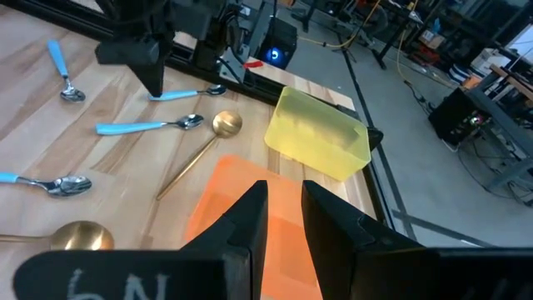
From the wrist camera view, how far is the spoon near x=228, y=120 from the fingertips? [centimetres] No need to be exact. about 36 cm
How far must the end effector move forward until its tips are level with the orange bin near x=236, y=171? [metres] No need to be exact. about 0.23 m
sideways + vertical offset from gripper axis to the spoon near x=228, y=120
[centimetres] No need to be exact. left by 7 cm, then down by 6 cm
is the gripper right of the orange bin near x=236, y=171 yes
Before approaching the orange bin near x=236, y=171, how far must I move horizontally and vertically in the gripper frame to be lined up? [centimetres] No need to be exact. left by 5 cm, then down by 10 cm
